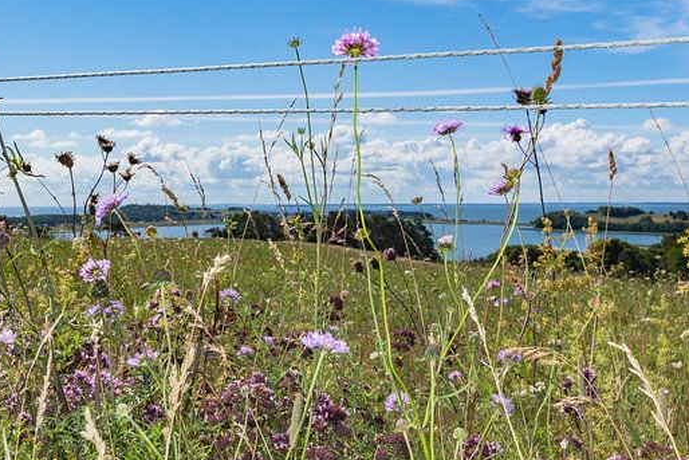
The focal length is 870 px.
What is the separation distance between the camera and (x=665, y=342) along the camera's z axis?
12.8 ft

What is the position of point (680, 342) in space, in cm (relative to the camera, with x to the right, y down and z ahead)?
(193, 65, 519)

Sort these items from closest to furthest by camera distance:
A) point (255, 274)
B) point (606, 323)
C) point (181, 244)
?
1. point (606, 323)
2. point (181, 244)
3. point (255, 274)

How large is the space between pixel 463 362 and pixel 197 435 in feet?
3.77

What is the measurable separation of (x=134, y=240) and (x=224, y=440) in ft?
2.94

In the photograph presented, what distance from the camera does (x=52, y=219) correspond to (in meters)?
4.01

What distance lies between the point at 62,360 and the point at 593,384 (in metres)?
1.53

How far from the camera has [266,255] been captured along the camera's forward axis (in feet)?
40.2

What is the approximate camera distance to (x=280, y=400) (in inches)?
96.0

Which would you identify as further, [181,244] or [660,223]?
[660,223]

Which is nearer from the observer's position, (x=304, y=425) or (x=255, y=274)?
(x=304, y=425)

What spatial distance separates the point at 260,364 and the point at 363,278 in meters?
4.95

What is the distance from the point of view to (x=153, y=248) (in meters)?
4.29

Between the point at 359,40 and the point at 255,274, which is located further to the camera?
the point at 255,274

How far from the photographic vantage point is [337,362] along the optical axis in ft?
10.1

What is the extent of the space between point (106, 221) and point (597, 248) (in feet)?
7.49

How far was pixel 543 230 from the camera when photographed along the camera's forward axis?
13.9 ft

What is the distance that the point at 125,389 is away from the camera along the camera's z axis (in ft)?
7.80

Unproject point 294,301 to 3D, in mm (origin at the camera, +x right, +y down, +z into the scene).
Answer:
(-239, 337, 4124)

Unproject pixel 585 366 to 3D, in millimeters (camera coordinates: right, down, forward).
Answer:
(779, 446, 2895)

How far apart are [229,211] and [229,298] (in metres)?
0.81

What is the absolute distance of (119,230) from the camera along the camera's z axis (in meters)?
4.25

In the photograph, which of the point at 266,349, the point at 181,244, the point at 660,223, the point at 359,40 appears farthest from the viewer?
the point at 660,223
